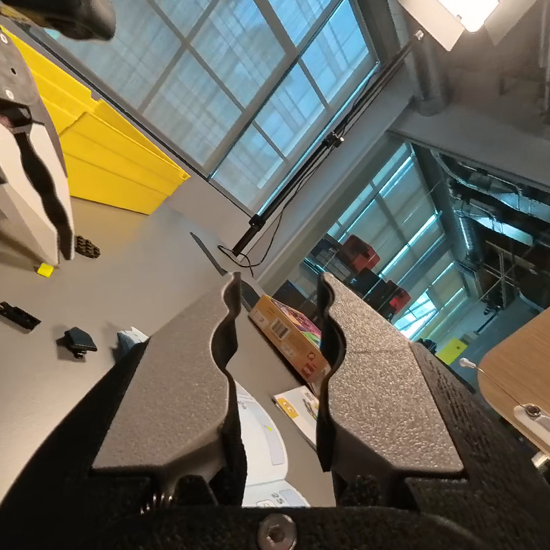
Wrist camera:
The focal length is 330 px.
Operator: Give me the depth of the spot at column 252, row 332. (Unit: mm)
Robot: About 483 millimetres.
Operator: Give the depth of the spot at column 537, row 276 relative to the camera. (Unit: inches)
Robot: About 186.8 inches.
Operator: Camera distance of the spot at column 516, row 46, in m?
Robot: About 2.710 metres.
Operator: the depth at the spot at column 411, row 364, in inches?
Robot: About 3.3 inches.
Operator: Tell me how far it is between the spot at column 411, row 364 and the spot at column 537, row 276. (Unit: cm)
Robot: About 597.8 centimetres.
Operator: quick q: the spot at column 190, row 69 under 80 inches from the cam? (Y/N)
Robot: N.
